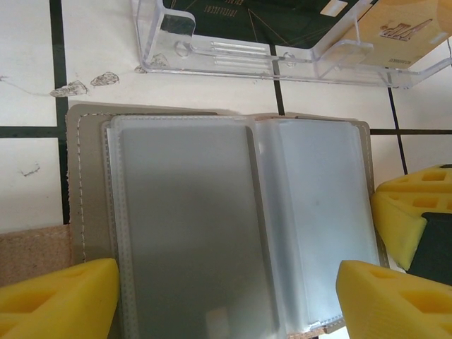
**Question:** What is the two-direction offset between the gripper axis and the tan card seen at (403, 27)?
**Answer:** To line the gripper up with the tan card seen at (403, 27) in its own frame, it should move 0.099 m right and 0.075 m up.

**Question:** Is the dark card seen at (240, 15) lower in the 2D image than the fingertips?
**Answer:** No.

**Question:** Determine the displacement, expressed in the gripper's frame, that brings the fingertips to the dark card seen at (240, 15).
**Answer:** Move 0.005 m right, 0.079 m up and 0.069 m forward.

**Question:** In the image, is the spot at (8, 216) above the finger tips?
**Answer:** Yes.

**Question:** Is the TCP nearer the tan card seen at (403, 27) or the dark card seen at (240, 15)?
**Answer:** Looks like the dark card.

